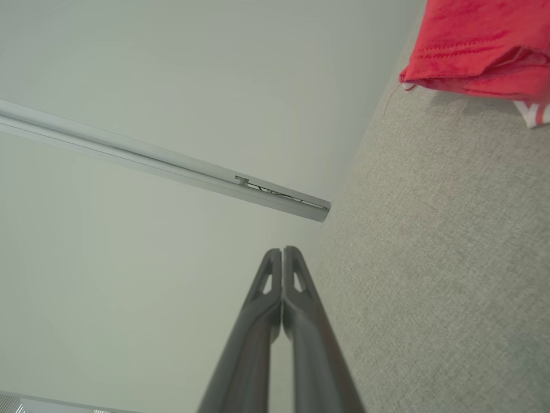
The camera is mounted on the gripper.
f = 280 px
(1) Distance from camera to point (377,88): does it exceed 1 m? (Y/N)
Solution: N
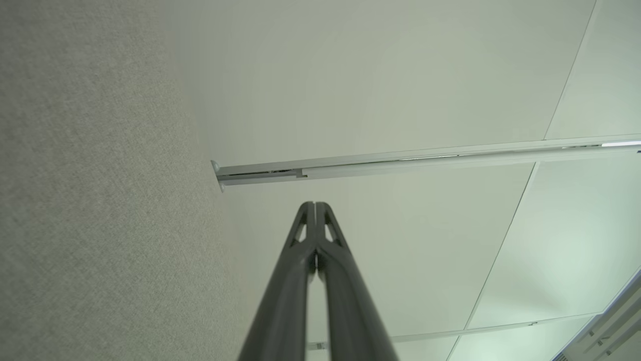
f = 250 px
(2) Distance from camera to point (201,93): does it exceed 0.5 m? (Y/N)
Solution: Y
